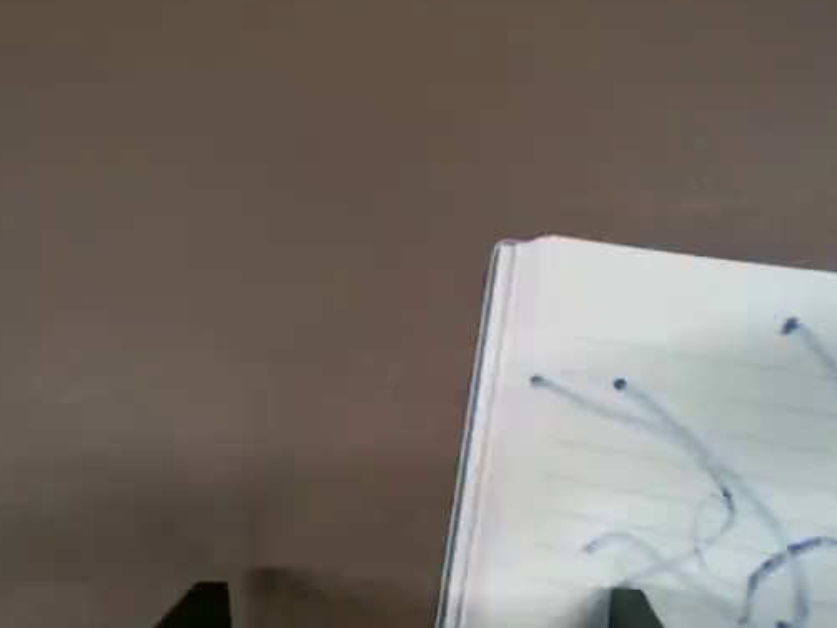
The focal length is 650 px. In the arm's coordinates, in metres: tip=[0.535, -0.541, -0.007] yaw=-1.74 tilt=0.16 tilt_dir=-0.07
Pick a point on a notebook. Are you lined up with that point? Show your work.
Notebook: at (744, 442)
Where the gripper would land: (423, 595)
Error right in the image ≈ 0.073 m
Error up in the image ≈ 0.038 m
Image right, in the arm's axes = (cos(yaw), sin(yaw)) = (cos(-1.74), sin(-1.74)) = (-0.168, -0.986)
Image up, in the arm's axes = (-sin(yaw), cos(yaw)) = (0.986, -0.168)
Move = error right × image right + error up × image up = 0.073 × (-0.168, -0.986) + 0.038 × (0.986, -0.168) = (0.025, -0.078) m
New position = tip + move = (0.535, -0.541) + (0.025, -0.078) = (0.560, -0.619) m
Length of the move = √(0.025² + (-0.078)²) = 0.082 m
Lined up (within 0.02 m)? 0.082 ≥ 0.02, so no
